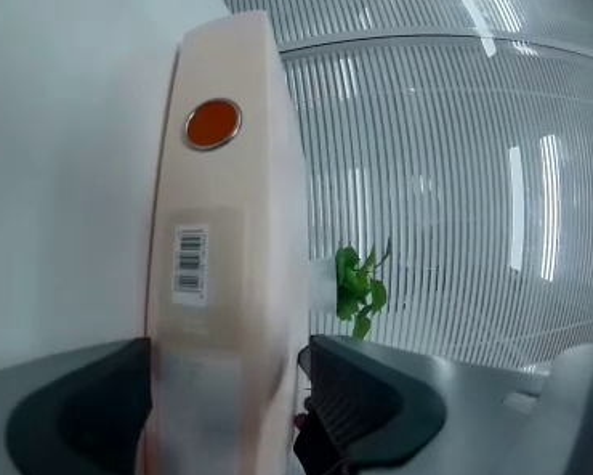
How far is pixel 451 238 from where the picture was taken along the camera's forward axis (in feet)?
2.201

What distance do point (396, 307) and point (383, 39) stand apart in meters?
0.785

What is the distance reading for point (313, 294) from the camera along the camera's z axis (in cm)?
42.4

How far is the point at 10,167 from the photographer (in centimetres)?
4.1

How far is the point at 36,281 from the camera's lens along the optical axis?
0.051 m

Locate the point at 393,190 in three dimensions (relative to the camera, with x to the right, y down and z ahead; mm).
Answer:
(272, -128, 672)

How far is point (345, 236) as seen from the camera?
2.305 ft

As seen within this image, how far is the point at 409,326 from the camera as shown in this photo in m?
0.714

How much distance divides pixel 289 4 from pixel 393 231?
0.790 m

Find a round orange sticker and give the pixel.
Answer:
(215,124)

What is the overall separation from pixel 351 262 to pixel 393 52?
0.641 meters

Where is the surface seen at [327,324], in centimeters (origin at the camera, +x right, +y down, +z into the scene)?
(10.1, 26.5, 73.6)

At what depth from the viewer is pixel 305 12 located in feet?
2.000

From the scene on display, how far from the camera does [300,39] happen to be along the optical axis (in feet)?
2.040

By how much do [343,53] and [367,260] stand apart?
608 millimetres

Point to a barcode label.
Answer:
(188,263)
